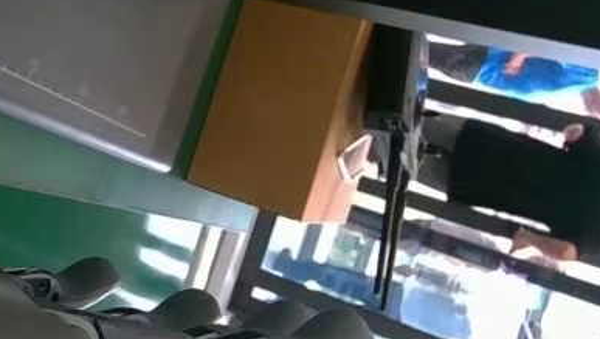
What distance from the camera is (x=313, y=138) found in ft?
1.914

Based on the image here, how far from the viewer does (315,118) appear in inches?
22.90

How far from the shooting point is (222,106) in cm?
59.7

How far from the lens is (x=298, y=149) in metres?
0.586

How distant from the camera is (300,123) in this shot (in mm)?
585

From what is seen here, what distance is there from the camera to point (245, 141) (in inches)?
23.47

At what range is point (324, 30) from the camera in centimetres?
57.5

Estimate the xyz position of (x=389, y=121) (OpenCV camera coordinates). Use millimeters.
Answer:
(76, -43, 604)

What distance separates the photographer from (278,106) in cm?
58.7

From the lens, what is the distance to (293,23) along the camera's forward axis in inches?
22.78
